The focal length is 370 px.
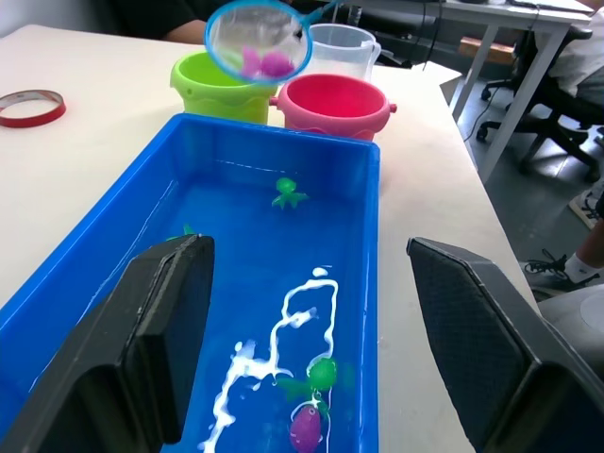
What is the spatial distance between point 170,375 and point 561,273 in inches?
53.88

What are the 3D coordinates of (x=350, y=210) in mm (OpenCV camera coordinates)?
(49, -15, 364)

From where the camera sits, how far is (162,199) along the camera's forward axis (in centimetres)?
32.2

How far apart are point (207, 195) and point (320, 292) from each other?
0.514 feet

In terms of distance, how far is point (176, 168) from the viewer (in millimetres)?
338

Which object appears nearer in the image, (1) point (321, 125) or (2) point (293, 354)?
(2) point (293, 354)

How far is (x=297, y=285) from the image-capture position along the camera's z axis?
11.44 inches

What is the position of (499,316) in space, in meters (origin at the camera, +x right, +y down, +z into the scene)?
(0.034, 0.015, 0.062)

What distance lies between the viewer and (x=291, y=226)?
0.344m

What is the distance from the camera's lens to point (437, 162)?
1.623 feet

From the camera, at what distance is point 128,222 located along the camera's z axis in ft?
0.903

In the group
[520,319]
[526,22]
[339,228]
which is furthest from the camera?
[526,22]

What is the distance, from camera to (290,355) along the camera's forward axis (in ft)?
0.802

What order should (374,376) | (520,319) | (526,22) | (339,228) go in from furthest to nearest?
(526,22) → (339,228) → (374,376) → (520,319)

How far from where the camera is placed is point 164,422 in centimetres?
6.5

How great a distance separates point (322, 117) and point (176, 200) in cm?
15.6

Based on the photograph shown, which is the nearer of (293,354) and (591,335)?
(293,354)

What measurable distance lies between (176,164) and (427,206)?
27.0 cm

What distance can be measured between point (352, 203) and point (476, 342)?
30.5 cm

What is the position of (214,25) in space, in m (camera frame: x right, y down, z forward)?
(-0.069, -0.160, 0.293)

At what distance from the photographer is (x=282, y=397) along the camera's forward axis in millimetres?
223

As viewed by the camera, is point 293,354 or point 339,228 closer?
point 293,354

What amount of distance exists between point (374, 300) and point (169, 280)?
0.524 feet
